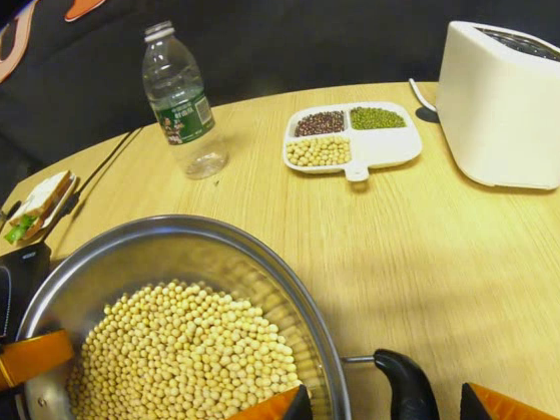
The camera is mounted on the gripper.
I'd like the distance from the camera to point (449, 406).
Maybe 5.2in.

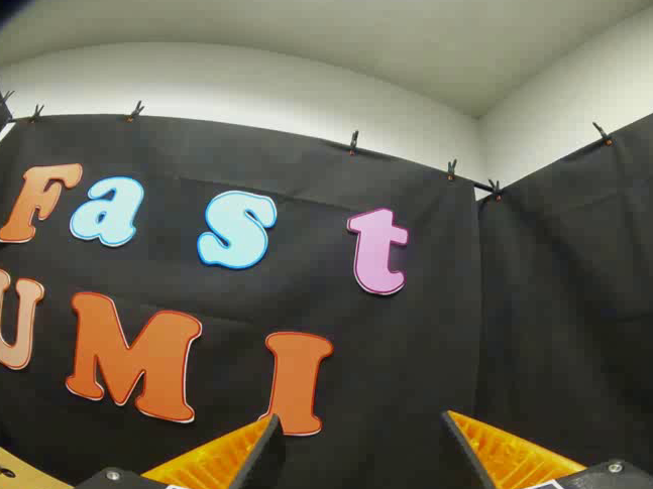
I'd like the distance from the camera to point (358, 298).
Maybe 30.9in.

